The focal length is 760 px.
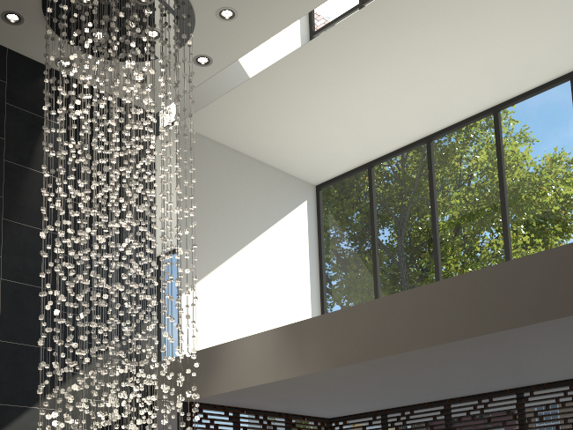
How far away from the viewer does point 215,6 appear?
723 cm

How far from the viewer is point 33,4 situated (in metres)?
7.13

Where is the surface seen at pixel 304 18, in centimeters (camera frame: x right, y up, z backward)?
(16, 168, -741)

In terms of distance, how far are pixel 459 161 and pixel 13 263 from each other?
4.96 m

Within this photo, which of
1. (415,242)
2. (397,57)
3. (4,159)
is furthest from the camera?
(415,242)

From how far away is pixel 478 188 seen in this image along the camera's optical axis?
8.69 meters

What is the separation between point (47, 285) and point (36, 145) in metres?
1.68

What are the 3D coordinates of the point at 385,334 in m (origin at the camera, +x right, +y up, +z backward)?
(0.81, -0.95, -6.10)

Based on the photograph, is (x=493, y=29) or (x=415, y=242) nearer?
(x=493, y=29)

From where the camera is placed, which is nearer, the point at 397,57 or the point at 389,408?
the point at 397,57

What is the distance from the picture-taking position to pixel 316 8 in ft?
23.9

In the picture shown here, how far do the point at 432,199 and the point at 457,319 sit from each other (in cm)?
353

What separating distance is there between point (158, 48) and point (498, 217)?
386 cm

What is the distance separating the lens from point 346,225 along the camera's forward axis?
9.95 metres

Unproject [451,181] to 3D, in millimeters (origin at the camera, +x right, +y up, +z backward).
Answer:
(1872, 351, -8980)

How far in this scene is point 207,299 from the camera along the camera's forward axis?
8.45 m

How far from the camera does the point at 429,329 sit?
5.83 metres

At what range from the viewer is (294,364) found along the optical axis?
22.1 ft

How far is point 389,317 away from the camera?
612 centimetres

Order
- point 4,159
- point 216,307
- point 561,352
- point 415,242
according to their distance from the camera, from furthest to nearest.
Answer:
1. point 415,242
2. point 216,307
3. point 4,159
4. point 561,352

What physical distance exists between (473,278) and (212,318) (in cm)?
357

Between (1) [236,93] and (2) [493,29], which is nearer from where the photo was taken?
(2) [493,29]

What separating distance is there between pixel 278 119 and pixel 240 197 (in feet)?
3.38
